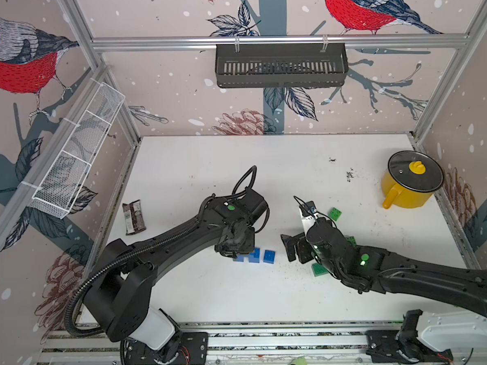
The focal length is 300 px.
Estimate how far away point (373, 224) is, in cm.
97.6
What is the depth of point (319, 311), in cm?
81.7
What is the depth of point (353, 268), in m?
0.599
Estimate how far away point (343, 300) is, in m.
0.832
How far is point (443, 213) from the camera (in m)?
1.021
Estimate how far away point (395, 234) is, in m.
0.954
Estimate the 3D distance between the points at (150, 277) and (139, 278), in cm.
1.6
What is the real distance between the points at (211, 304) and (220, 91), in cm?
72.5
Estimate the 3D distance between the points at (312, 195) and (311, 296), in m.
0.334
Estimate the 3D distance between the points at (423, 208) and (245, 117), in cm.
73.4
